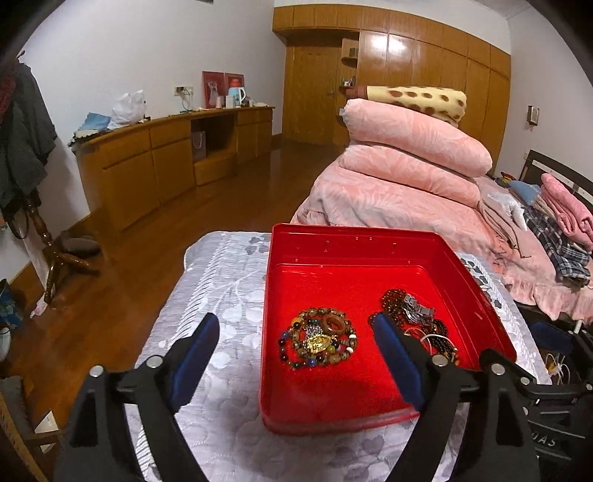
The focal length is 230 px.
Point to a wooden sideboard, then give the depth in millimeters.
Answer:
(167, 156), 1273 millimeters

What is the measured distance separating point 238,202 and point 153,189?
2.037ft

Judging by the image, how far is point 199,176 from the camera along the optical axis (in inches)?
64.40

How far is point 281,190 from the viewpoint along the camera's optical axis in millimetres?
1805

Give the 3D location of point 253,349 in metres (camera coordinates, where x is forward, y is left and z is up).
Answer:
(0.217, 0.044, -0.099)

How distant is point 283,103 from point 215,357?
406.9cm

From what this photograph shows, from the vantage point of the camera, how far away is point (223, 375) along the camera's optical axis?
188 mm

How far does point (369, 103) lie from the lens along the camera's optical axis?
2.348 ft

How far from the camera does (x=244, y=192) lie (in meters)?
1.73

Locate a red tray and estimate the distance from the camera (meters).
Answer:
(352, 237), 0.302 meters

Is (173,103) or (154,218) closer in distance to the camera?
(154,218)

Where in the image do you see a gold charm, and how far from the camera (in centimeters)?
[319, 343], 21.2 centimeters

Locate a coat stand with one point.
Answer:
(41,230)

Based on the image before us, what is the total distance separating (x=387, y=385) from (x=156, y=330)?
10.16 inches

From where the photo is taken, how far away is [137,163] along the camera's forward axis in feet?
3.50

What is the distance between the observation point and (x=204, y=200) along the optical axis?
157.4cm

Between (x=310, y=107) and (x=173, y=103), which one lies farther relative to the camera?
(x=310, y=107)

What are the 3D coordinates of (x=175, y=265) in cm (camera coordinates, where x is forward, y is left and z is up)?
(104.2, 61.4, -6.3)

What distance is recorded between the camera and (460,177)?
0.73 metres

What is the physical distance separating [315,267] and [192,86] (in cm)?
232.7

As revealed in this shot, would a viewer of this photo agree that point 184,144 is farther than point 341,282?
Yes
